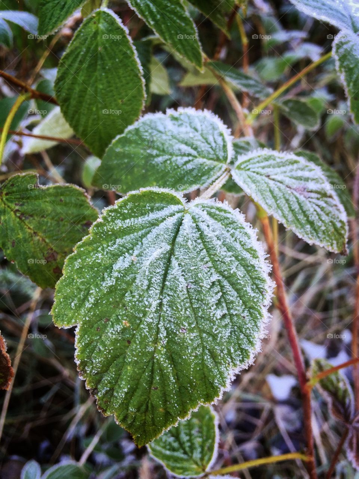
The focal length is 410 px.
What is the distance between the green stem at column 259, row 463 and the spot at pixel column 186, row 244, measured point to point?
Best guess: 92 millimetres.
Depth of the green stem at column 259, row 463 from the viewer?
Close to 148 millimetres.
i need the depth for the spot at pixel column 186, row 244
I'd estimate 111 millimetres.
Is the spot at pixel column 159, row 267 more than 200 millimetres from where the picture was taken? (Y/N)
N
